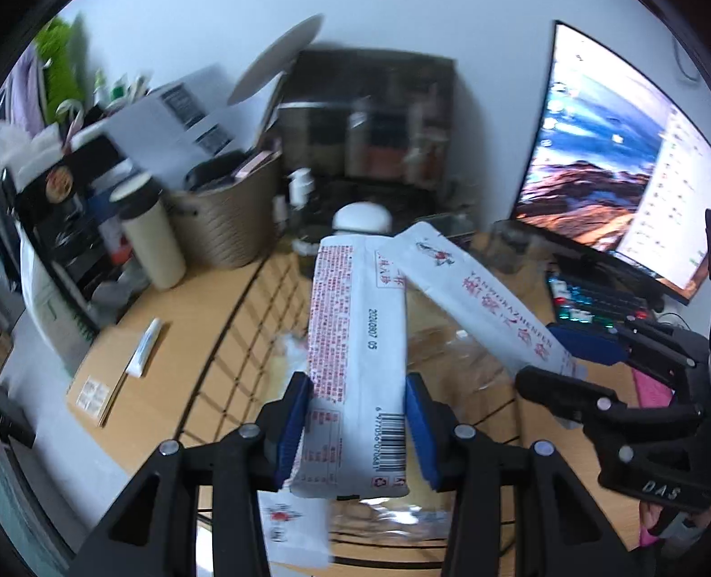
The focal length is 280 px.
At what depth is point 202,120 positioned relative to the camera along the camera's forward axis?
0.36 m

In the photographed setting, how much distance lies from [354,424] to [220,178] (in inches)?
13.83

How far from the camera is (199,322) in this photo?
0.33 meters

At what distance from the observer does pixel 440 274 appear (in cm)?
13.9

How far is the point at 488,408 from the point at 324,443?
244 millimetres

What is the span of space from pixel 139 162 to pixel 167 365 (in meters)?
0.28

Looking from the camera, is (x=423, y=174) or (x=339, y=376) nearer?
(x=339, y=376)

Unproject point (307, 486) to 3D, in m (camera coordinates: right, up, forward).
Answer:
(-0.020, -0.081, 0.092)

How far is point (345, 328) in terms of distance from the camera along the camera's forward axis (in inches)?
5.09

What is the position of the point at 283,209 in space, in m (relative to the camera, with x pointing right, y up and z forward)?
(-0.106, 0.118, 0.389)

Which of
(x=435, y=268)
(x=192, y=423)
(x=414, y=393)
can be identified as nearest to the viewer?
(x=414, y=393)

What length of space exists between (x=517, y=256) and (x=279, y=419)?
45.8 cm

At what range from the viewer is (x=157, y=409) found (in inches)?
9.36

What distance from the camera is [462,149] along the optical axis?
437 millimetres

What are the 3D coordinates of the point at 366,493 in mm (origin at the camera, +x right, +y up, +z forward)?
(5, -83, 90)

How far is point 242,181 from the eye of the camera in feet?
1.07

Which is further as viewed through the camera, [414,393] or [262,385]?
[262,385]

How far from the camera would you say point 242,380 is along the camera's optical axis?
0.28 metres

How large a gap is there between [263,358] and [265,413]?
0.23 m

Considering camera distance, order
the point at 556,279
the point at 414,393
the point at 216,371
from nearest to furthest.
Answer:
the point at 414,393
the point at 216,371
the point at 556,279

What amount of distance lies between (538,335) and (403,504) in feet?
0.63

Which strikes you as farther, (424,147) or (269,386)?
(424,147)

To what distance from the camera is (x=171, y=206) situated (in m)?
0.33
